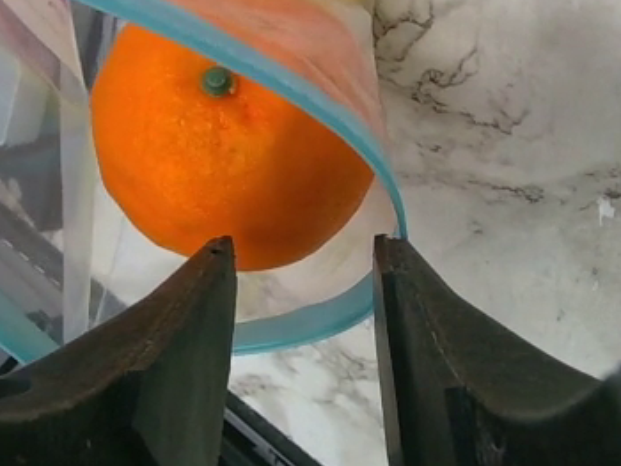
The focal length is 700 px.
[request] Camera distance of the orange at x=215, y=153?
[reply] About 6 in
[request] How far do you reckon the surface at x=144, y=6 is from the surface at x=432, y=254?
[reply] About 7 in
[request] Tell me how far into the scene the surface at x=476, y=9 sits, measured from the camera.
[reply] About 10 in
[request] what's the real distance the orange at x=215, y=153 to the surface at x=476, y=9
[reply] About 6 in
[request] So how far is the surface at x=581, y=158 from the surface at x=309, y=188?
[reply] About 5 in
[request] Taking 2 in as the threshold, is the surface at x=98, y=349 beyond it from the camera?
[reply] Yes
[request] distance from camera to the surface at x=581, y=158?
[reply] About 9 in
